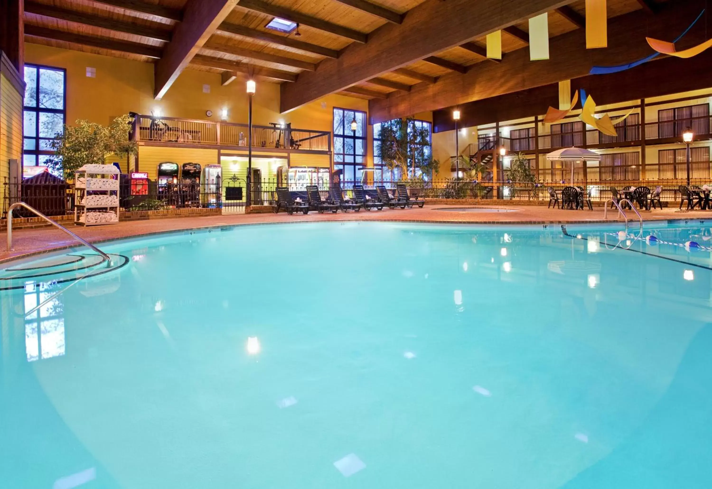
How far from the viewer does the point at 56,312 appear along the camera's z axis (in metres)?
3.40

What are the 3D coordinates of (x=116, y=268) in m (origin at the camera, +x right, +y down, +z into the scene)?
(-2.75, 0.27, 5.15)

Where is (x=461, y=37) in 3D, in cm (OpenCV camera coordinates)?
(224, -442, 955)

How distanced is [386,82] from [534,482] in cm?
1818

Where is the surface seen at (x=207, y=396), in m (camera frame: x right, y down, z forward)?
(-0.66, 0.68, 2.01)

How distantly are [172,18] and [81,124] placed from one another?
3538 mm

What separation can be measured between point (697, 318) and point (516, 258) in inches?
104

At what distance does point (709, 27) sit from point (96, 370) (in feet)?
41.7

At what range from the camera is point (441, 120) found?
2561 centimetres

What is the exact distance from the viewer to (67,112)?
1563 cm

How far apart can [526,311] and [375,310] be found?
1.12 meters

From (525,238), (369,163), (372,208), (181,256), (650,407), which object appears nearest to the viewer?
(650,407)

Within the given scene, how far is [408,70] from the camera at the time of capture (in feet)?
54.3

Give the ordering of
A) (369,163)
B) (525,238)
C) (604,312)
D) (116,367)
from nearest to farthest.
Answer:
(116,367), (604,312), (525,238), (369,163)

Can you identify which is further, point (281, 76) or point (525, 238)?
point (281, 76)

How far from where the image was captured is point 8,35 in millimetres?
9773

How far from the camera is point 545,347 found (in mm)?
2592

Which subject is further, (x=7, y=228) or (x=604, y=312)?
(x=7, y=228)

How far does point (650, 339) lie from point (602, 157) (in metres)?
21.1

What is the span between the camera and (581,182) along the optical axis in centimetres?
1995

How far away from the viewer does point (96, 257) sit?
5.77m

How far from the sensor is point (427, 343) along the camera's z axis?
2697 millimetres

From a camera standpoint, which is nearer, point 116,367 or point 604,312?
point 116,367
